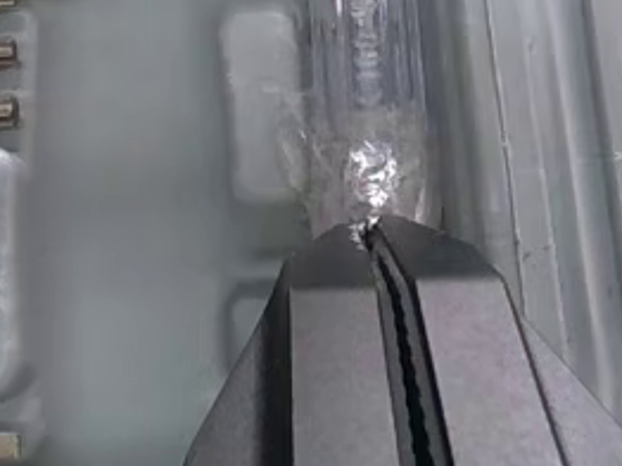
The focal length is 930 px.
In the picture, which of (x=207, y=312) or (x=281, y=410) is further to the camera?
(x=207, y=312)

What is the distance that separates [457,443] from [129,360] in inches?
2.26

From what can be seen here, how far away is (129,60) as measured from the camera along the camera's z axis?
0.395 feet

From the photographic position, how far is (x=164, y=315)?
0.11m

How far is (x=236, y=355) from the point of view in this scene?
0.369ft

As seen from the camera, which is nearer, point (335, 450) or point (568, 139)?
point (335, 450)

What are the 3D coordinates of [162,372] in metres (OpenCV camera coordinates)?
(-0.018, 0.016, 0.111)

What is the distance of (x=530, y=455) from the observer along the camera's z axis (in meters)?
0.06

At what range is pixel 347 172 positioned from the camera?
0.370ft

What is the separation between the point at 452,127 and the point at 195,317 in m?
0.04

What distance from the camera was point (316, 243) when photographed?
0.09m

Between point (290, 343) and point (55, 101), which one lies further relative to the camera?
point (55, 101)

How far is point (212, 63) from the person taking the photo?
12.1 cm

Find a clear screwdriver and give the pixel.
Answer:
[350,5]

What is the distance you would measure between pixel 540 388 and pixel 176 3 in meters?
0.08

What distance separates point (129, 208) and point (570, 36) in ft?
0.19

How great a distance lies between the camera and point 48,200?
0.12 m

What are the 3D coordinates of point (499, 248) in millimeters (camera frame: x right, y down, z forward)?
(21, 2, 105)
